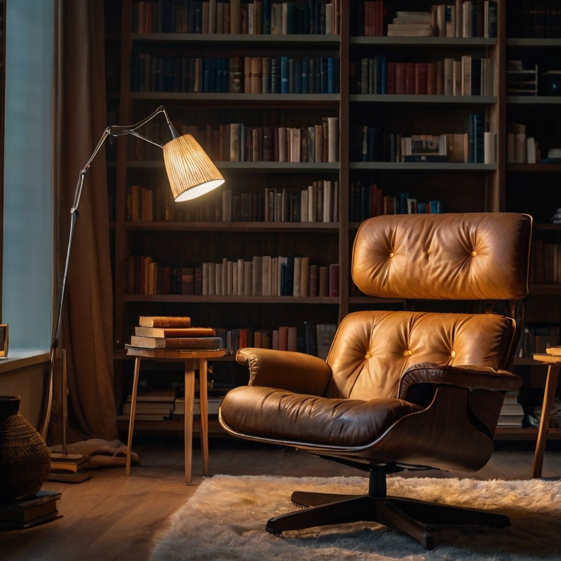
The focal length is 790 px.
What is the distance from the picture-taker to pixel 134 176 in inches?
165

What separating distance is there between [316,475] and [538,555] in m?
1.22

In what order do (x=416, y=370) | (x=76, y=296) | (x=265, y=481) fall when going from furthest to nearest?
(x=76, y=296)
(x=265, y=481)
(x=416, y=370)

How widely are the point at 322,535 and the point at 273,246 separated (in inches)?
84.0

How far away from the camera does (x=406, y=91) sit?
394 cm

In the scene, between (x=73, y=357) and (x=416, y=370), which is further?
(x=73, y=357)

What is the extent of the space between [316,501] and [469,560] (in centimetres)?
61

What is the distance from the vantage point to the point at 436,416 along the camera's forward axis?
6.93 ft

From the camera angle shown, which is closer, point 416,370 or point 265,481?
point 416,370

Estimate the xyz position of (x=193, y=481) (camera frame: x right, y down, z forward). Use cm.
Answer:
(-34, 78, 307)

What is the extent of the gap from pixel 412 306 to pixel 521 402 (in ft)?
4.65

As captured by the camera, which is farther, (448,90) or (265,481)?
(448,90)

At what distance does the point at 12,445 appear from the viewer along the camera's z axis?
2419 mm

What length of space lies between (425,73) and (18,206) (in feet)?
6.78

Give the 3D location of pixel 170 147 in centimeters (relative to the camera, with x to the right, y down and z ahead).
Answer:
(-42, -52, 305)

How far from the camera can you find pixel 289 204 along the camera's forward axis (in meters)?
3.95

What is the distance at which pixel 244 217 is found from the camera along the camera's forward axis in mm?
3961

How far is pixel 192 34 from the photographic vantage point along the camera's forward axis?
3.89 m

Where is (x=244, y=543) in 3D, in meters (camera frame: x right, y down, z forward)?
(-0.10, 0.73, 2.19)

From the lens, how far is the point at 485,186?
4.16 meters

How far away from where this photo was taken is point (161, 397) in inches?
151

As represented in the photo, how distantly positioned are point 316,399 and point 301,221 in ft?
6.03

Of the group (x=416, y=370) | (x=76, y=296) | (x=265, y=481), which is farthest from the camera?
(x=76, y=296)
